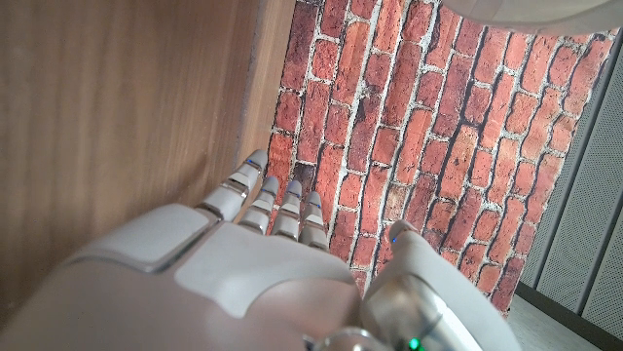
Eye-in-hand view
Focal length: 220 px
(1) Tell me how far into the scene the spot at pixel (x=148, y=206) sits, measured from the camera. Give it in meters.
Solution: 0.131 meters.
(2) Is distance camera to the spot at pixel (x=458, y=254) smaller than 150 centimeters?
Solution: Yes.
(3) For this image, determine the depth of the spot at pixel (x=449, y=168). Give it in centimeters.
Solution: 58.8 centimeters.
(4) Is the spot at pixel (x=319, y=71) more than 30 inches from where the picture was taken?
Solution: No.
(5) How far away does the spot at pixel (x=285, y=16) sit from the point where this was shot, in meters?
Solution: 0.417 meters.
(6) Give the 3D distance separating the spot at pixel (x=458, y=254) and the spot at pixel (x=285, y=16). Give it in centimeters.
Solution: 72.3 centimeters.
